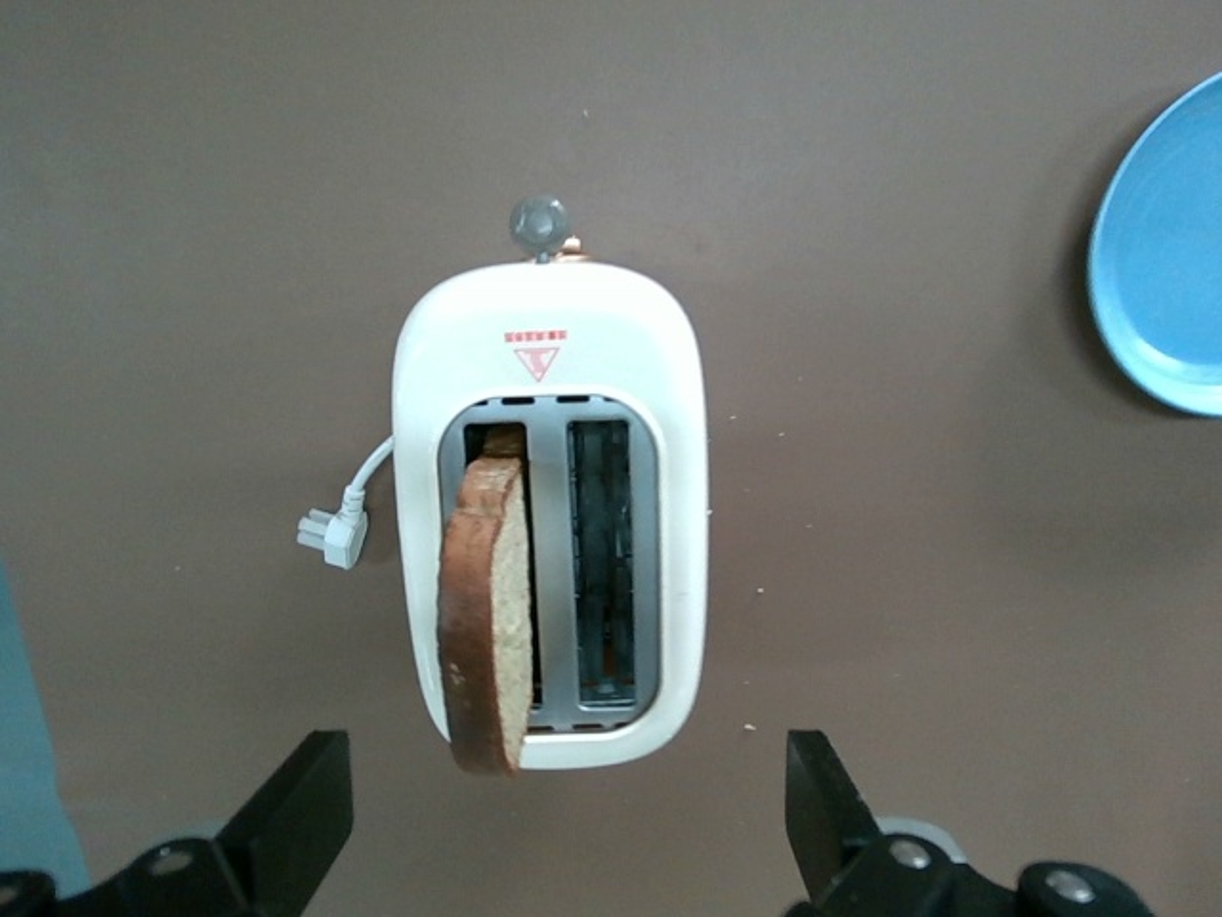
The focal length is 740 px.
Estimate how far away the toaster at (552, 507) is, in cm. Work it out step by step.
Real size ≈ 24.4 cm
Edge pixels: (538, 199), (565, 766)
Size in the image = √((565 - 538)² + (766 - 199)²) = 568 px
Distance from the camera = focal length · real size / size in the image = 740 · 24.4 / 568 = 31.8 cm
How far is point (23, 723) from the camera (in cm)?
50.2
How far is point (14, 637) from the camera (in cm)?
48.6
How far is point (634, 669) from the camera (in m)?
0.330
